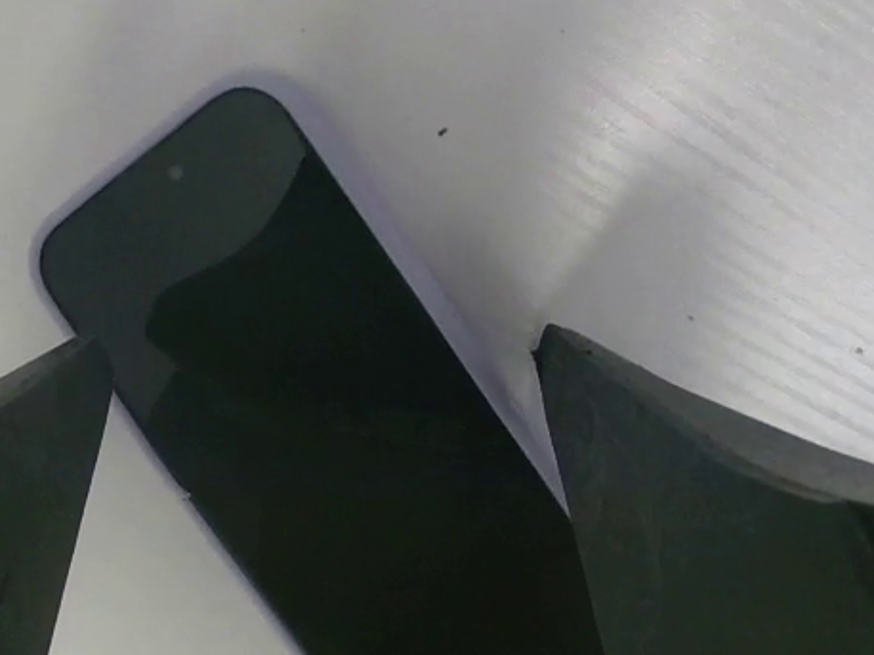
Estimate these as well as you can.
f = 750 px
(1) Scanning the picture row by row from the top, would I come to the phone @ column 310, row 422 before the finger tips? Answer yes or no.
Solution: No.
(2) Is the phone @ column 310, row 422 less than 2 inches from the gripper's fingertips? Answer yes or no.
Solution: Yes.
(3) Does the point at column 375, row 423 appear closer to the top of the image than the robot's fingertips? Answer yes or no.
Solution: No.
